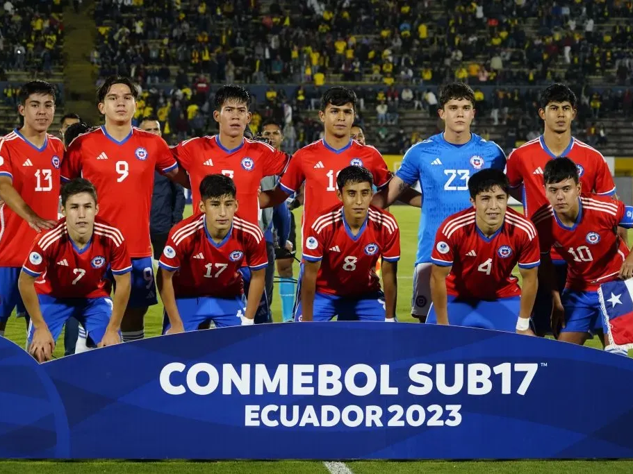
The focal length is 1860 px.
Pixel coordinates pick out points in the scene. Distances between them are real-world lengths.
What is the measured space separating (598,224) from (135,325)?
11.0 ft

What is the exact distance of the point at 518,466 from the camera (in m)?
9.37

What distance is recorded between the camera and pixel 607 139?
6165cm

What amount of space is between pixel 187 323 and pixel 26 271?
1.42m

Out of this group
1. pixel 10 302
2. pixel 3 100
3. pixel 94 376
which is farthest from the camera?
pixel 3 100

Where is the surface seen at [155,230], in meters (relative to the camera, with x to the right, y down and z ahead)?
(-1.61, -0.07, 18.72)

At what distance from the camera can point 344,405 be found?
9.24 meters

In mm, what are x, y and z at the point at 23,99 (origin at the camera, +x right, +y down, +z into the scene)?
(-2062, -967, 13085)

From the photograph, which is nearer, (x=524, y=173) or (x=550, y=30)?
(x=524, y=173)

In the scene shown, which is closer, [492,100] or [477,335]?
[477,335]

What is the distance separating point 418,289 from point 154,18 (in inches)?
2206

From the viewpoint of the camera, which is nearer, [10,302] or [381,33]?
[10,302]

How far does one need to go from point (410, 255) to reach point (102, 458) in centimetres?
2028

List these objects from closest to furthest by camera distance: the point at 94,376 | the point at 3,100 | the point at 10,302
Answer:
the point at 94,376 → the point at 10,302 → the point at 3,100

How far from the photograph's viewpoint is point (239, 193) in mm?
13035

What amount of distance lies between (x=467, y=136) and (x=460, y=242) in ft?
6.35

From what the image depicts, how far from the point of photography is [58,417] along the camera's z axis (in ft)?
29.9

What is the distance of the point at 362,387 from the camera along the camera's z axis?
30.3 ft

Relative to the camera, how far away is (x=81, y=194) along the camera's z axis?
11.0m

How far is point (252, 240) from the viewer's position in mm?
11849

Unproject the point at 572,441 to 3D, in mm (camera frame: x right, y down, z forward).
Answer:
(1283, 1026, 9339)

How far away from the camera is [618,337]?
11.7 metres

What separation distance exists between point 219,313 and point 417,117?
50659 mm
